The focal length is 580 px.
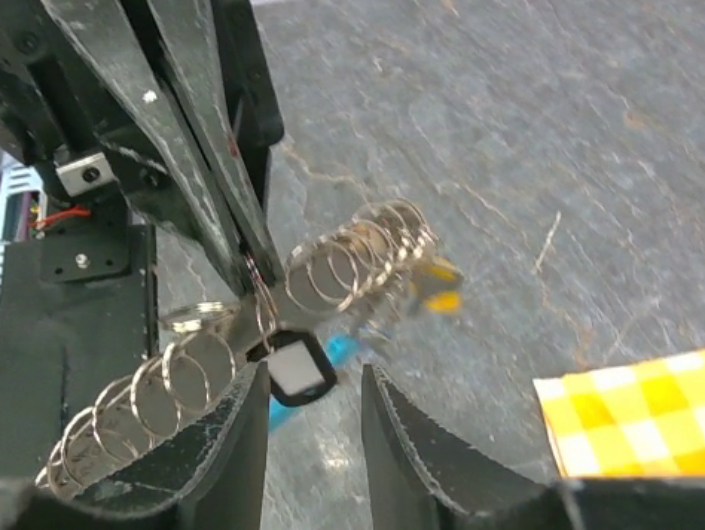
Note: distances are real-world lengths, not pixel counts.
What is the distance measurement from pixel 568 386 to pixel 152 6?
34.6cm

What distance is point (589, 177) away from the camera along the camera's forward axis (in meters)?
0.510

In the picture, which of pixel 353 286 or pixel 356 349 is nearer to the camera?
pixel 353 286

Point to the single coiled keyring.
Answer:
[333,273]

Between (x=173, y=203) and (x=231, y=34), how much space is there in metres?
0.056

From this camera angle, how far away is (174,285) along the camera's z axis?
1.474ft

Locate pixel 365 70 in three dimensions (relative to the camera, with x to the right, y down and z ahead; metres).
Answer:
(0.012, -0.192, 0.590)

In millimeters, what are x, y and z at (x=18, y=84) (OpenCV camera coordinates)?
(-216, -117, 369)

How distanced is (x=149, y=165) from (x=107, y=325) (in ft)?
0.930

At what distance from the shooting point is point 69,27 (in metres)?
0.143

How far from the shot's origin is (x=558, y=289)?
44.7 centimetres

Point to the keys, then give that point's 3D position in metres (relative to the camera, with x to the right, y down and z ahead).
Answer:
(298,372), at (-0.014, 0.028, 0.148)

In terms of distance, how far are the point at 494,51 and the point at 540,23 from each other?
7.0cm

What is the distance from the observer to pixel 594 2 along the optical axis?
0.651 metres

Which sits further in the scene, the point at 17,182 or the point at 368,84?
the point at 368,84

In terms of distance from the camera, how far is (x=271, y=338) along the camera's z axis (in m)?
0.148

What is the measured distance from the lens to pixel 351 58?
0.601 meters

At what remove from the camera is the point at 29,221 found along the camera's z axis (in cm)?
48.5

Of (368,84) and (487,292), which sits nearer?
(487,292)
